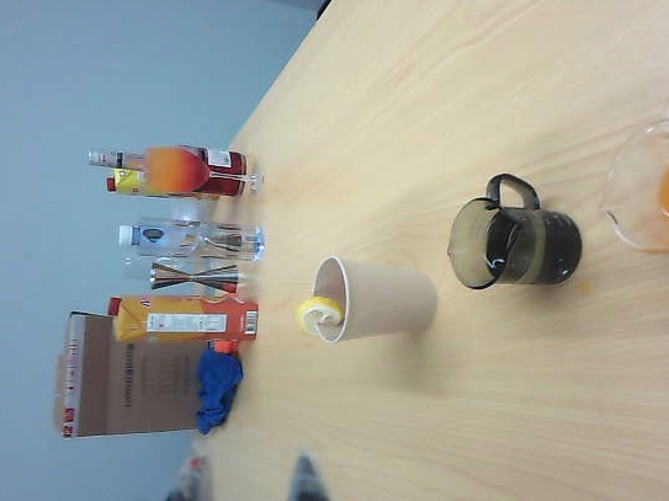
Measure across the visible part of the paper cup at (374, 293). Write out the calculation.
Actual size ≈ 9.0 cm
Opposite edges: (334, 299), (432, 285)
Size in pixels = √((432 − 334)² + (299 − 285)²) = 99 px
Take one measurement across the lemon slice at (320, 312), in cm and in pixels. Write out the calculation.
Actual size ≈ 4.0 cm
Opposite edges: (300, 322), (339, 304)
Size in pixels = √((339 − 300)² + (322 − 304)²) = 43 px
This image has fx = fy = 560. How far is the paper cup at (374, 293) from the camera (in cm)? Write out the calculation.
Depth = focal length × actual size / size in pixels = 560 × 9.0 / 99 = 50.9 cm
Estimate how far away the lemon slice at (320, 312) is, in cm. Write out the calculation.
Depth = focal length × actual size / size in pixels = 560 × 4.0 / 43 = 52.1 cm
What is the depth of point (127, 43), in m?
2.237
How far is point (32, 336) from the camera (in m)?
1.805
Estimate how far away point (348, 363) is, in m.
0.649
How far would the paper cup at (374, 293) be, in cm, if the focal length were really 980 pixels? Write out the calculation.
Depth = focal length × actual size / size in pixels = 980 × 9.0 / 99 = 89.1 cm
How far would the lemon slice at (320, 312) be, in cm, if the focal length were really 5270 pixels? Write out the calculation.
Depth = focal length × actual size / size in pixels = 5270 × 4.0 / 43 = 490.2 cm
